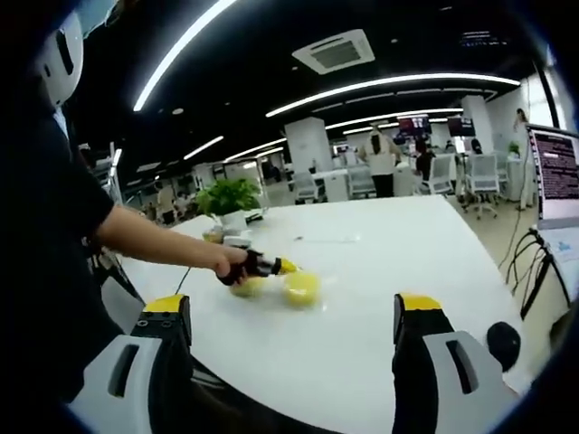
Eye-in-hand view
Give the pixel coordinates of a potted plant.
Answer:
230,195
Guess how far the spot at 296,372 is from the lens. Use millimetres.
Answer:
228 mm
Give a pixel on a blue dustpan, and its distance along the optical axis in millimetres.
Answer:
no blue dustpan visible
